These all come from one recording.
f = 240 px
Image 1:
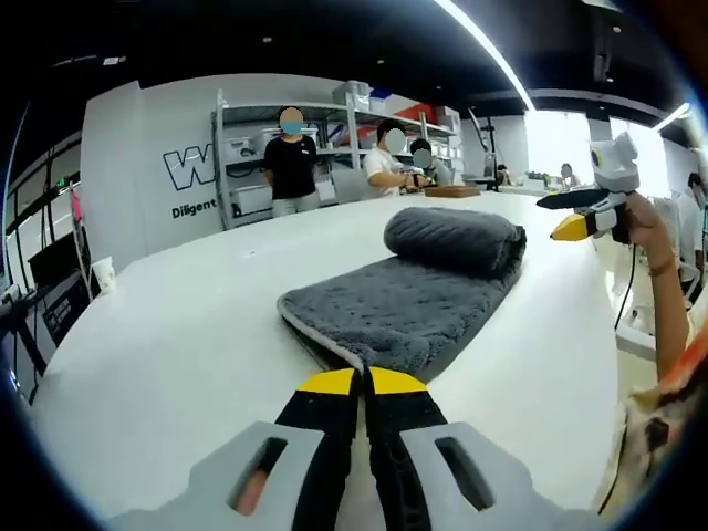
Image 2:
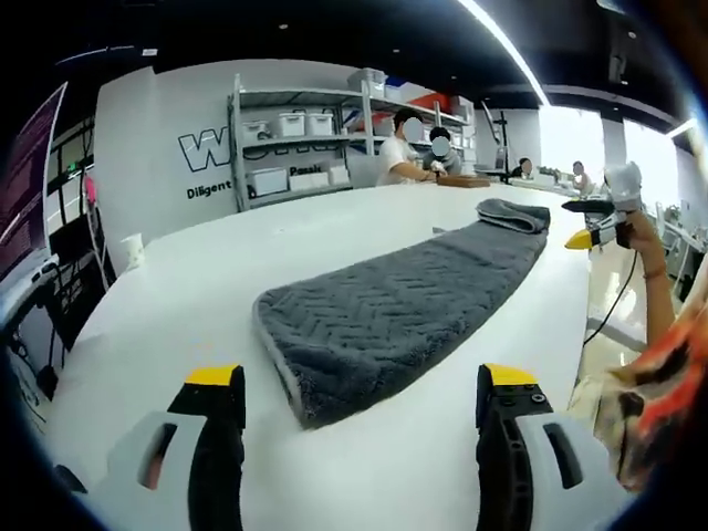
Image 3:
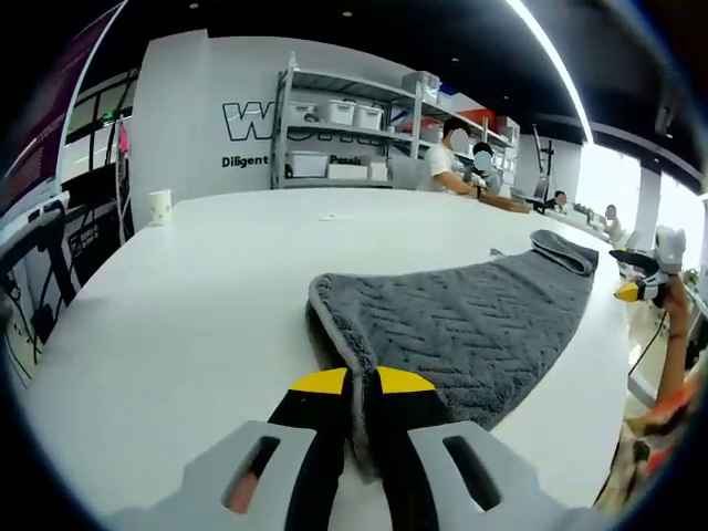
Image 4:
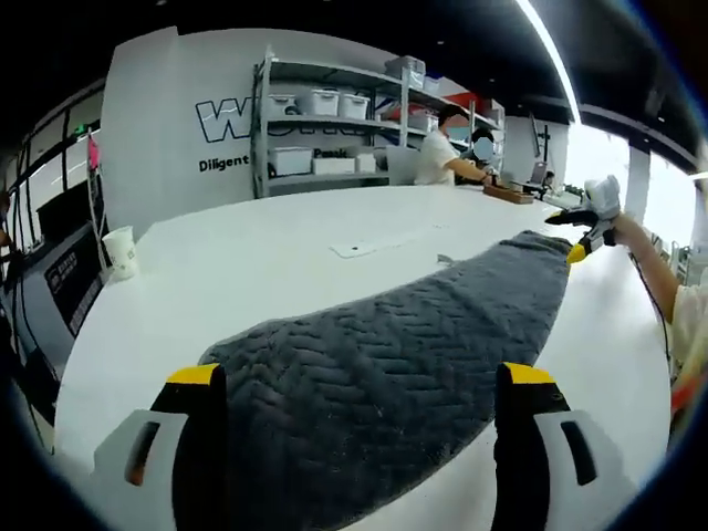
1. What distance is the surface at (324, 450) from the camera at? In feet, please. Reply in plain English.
It's 0.3 ft away.
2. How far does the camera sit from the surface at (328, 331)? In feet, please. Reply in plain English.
Close to 0.7 ft.
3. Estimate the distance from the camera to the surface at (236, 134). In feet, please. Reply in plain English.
It's about 6.2 ft away.
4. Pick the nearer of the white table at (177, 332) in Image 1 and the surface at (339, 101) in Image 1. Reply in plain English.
Looks like the white table at (177, 332) in Image 1.
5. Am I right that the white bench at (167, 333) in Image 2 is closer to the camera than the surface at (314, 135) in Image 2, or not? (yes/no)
Yes.
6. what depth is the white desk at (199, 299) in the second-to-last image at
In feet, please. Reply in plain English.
Maybe 0.6 ft.
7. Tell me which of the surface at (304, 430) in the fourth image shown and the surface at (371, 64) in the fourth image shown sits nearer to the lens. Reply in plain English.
The surface at (304, 430) in the fourth image shown is closer to the camera.
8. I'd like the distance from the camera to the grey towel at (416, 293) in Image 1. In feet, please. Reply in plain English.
Roughly 0.7 ft.
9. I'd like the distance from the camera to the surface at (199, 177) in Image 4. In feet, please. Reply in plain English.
I'd estimate 6.0 ft.
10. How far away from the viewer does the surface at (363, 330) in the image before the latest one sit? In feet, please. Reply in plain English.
Approximately 0.5 ft.
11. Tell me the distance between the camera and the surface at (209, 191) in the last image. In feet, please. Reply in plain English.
Close to 6.4 ft.
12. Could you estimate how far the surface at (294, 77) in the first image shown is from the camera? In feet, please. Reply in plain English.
I'd estimate 7.9 ft.
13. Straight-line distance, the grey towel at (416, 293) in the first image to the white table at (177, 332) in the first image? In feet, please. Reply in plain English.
Roughly 0.9 ft.
